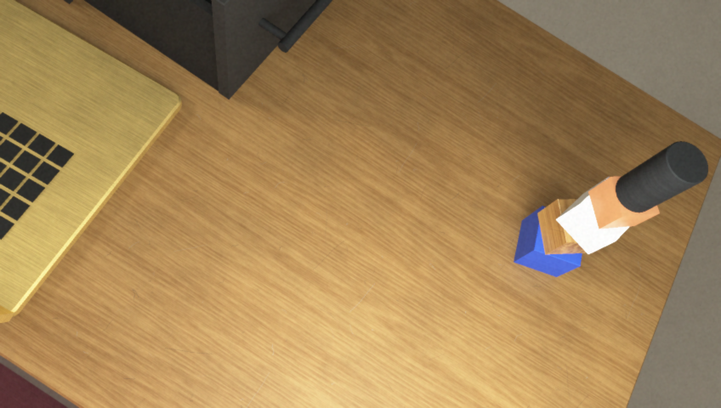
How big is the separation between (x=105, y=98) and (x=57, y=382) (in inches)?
9.82

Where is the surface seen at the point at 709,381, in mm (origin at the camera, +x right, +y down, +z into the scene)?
(931, 473, 1586)

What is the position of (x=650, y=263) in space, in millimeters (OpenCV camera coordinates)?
(295, 61, 603)

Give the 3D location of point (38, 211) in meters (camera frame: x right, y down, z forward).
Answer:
(-0.271, 0.006, 0.500)

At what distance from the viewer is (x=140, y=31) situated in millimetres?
566

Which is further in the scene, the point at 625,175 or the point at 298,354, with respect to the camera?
the point at 298,354

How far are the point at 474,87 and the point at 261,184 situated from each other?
10.00 inches

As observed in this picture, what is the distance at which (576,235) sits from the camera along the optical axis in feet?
1.627

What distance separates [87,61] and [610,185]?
469 mm

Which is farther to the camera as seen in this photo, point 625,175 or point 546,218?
point 546,218

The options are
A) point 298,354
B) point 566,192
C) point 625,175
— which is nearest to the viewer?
point 625,175

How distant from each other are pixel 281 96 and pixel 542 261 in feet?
0.975

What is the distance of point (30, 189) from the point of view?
50.4cm

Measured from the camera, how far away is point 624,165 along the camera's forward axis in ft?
2.095

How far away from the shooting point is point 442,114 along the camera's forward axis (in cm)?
61.9

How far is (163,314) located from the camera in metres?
0.502

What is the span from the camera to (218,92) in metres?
0.571

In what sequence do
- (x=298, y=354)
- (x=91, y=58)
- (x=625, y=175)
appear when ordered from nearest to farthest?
(x=625, y=175) < (x=298, y=354) < (x=91, y=58)

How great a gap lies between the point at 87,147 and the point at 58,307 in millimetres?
140

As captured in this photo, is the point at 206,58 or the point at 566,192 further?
the point at 566,192

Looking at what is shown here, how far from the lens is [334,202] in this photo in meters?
0.564

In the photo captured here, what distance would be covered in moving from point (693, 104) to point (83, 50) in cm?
189.3

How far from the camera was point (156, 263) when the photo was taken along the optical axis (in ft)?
1.689
